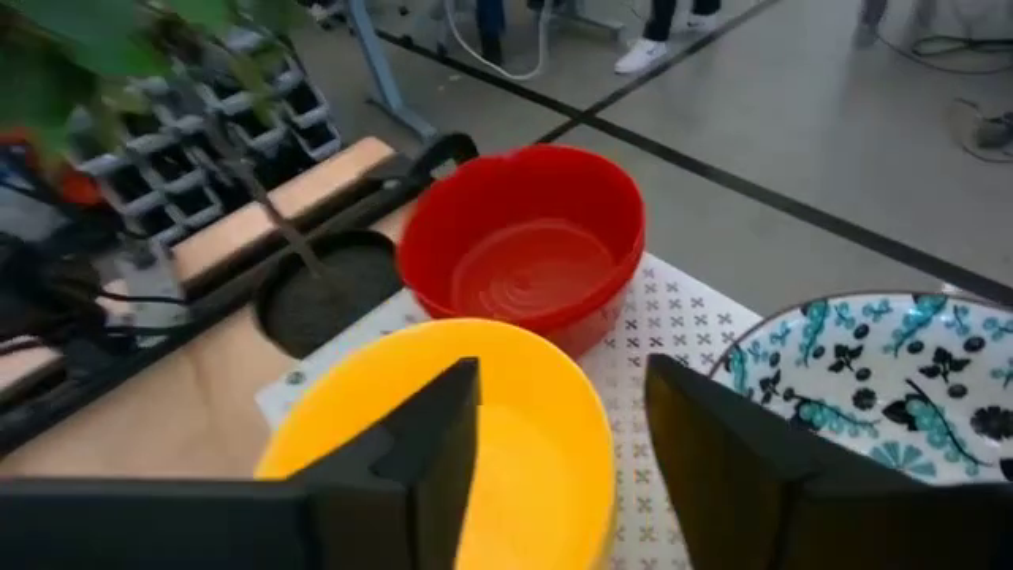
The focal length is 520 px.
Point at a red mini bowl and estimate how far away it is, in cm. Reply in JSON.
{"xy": [523, 246], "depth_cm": 29.1}
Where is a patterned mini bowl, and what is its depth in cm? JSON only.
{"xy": [877, 366], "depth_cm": 15.6}
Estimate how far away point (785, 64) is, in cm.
210.6
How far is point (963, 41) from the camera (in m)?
1.940
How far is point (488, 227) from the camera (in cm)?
29.2
